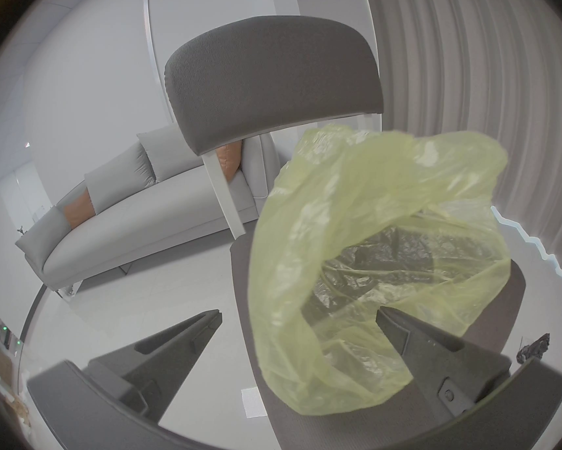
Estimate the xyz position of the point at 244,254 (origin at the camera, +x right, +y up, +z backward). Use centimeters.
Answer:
(-6.4, -5.0, -29.0)

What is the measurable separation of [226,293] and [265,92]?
2.524ft

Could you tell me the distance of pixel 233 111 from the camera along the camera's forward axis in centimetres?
21.3

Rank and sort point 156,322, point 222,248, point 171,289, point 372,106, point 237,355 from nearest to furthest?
point 372,106
point 237,355
point 156,322
point 171,289
point 222,248

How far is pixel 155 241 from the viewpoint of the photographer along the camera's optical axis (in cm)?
84.7

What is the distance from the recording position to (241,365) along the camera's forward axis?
473 millimetres

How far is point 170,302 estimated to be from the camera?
744 mm

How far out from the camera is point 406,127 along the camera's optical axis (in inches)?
48.80

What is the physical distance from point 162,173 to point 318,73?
128.9 centimetres

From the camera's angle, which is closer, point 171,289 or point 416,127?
point 171,289

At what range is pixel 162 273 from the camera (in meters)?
0.930

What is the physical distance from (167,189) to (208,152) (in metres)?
0.846

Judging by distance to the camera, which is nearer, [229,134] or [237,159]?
[229,134]

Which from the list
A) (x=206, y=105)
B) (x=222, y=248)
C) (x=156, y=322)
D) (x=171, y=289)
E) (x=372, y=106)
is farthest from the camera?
(x=222, y=248)

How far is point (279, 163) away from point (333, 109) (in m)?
0.596

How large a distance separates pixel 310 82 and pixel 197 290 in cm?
92.0

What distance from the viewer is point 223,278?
81.6 centimetres

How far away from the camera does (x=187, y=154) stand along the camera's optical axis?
1074 millimetres

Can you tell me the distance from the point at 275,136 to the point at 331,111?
0.603 meters

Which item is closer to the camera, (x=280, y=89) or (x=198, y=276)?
(x=280, y=89)

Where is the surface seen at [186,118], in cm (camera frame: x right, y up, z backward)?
(-13.6, 15.0, -20.1)

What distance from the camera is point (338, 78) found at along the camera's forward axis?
223 millimetres

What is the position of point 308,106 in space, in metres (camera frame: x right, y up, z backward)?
(0.040, 0.189, -0.234)
